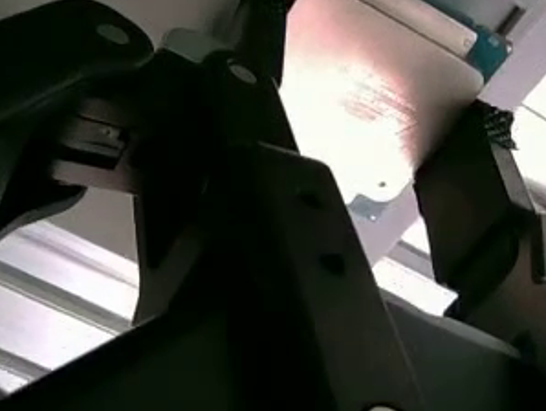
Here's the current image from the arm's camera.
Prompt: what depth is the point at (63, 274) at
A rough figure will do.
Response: 10 in.

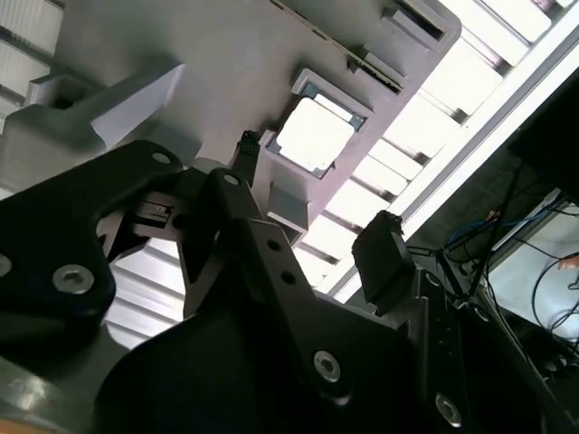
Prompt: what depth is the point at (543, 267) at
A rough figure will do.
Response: 49 in.

